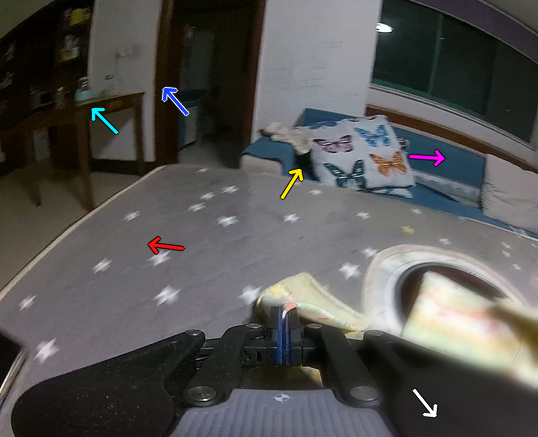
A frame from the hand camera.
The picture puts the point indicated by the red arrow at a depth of 0.34 meters.
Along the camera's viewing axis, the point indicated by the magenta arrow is 1.63 meters out.
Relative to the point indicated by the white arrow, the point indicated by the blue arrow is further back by 1.96 meters.
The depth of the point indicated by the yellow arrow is 1.54 meters.
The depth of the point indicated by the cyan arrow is 1.51 meters.
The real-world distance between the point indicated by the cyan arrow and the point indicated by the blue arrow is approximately 0.68 meters.
